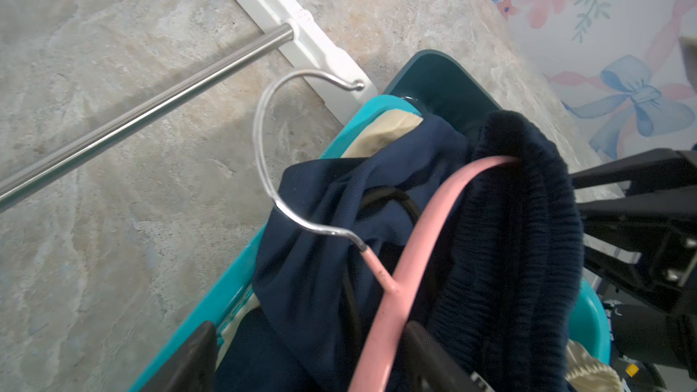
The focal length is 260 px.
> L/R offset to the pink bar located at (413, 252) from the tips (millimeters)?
39 mm to the right.
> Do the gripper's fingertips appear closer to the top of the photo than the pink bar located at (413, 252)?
No.
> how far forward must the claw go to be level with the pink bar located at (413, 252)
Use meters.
0.02 m ahead.
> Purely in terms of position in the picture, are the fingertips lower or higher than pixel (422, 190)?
In the picture, the fingertips appear lower than pixel (422, 190).
